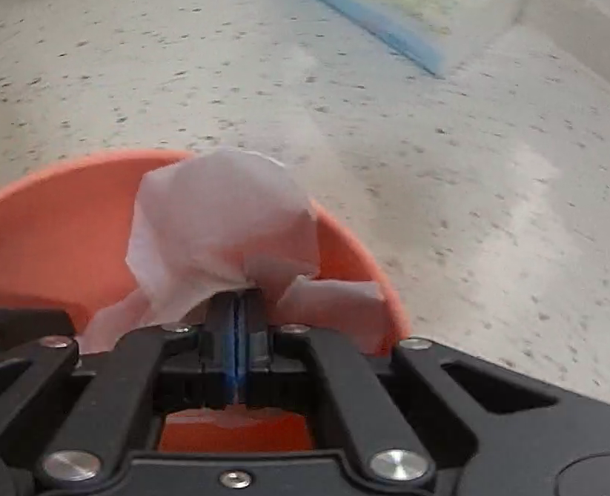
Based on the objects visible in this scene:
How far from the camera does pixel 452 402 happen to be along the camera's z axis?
0.074 meters

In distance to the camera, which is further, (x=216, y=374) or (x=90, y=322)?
(x=90, y=322)

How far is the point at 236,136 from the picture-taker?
0.269 meters

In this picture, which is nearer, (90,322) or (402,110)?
(90,322)

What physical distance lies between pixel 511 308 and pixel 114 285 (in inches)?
6.42

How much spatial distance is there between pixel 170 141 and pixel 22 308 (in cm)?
13.7

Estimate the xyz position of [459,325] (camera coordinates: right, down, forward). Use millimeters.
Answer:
(65, 34, 227)

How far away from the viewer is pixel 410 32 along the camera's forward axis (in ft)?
0.928

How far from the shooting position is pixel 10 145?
0.260 metres

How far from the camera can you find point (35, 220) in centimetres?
15.3

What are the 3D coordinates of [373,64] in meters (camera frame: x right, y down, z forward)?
(0.040, -0.102, 0.299)

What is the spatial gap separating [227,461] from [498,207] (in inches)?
8.85

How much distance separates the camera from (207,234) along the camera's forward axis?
14.5 cm

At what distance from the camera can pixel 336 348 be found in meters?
0.098

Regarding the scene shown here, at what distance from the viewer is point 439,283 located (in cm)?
23.6

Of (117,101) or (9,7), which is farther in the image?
(9,7)

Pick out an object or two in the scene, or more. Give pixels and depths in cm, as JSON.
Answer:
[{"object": "tissue", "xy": [227, 239], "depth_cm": 14.3}, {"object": "bowl", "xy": [56, 247], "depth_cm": 16.1}]

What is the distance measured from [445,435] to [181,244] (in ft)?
0.317
